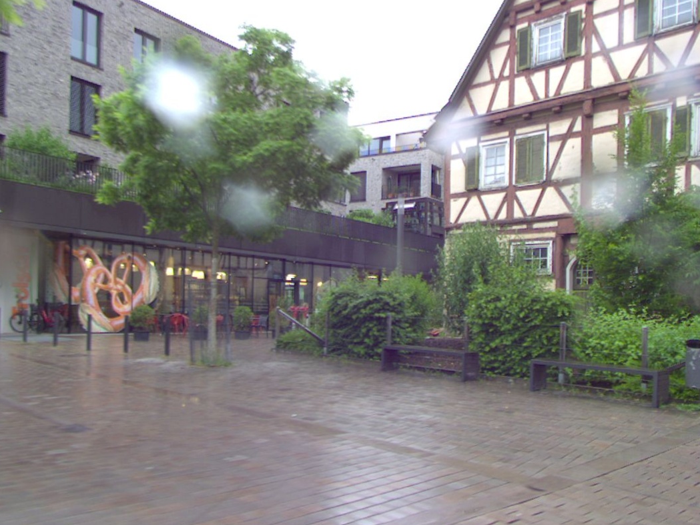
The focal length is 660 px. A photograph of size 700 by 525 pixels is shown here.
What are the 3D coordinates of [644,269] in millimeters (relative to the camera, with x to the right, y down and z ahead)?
(5612, 139, 12787)

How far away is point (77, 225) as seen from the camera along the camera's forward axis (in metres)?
22.0

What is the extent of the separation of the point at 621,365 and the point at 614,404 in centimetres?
73

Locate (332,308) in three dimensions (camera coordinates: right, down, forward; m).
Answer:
(-0.42, 1.07, 15.73)

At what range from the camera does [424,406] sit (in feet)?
29.2

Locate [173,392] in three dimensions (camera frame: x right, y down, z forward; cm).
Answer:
(-263, 187, 970)

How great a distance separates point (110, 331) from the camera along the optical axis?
77.5ft

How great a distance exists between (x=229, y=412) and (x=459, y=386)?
448 cm

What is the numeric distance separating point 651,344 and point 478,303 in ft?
10.1

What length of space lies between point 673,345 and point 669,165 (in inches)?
166

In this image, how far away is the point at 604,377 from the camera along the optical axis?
471 inches

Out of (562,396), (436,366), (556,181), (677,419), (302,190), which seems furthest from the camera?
(556,181)

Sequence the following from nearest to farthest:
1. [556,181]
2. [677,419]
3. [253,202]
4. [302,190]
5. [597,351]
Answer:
[677,419] → [597,351] → [302,190] → [253,202] → [556,181]

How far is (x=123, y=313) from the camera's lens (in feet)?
78.8

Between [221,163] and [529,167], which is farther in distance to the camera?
[529,167]

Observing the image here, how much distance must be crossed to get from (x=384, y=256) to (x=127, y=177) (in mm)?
23471

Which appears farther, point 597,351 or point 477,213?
point 477,213

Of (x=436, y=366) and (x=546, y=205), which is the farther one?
(x=546, y=205)

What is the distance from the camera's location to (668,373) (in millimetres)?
10416

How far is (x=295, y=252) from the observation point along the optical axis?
3084 centimetres

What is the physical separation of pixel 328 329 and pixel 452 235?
4.14 m

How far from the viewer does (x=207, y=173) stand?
496 inches

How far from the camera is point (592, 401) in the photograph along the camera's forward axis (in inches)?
378
